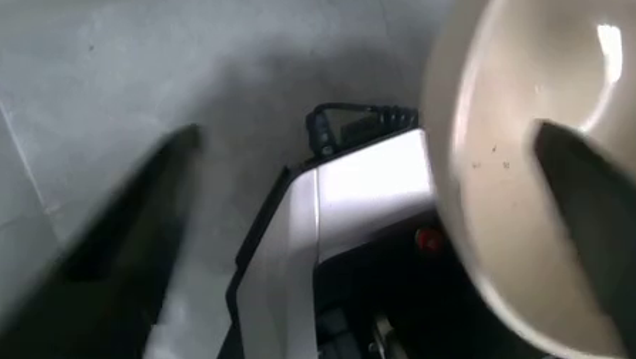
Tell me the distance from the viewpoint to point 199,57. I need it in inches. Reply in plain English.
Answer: The z-distance from the camera to point 199,57 is 25.5 inches.
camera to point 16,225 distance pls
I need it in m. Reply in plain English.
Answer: The camera sees point 16,225 at a depth of 0.599 metres.
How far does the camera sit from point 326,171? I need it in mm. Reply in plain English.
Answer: Looking through the camera, point 326,171 is about 462 millimetres away.
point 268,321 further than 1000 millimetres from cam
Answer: No.
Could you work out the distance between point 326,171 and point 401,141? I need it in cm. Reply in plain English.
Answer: The distance of point 326,171 from point 401,141 is about 8.2 centimetres.
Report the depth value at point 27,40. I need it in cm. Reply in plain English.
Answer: Seen from the camera, point 27,40 lies at a depth of 61.1 centimetres.
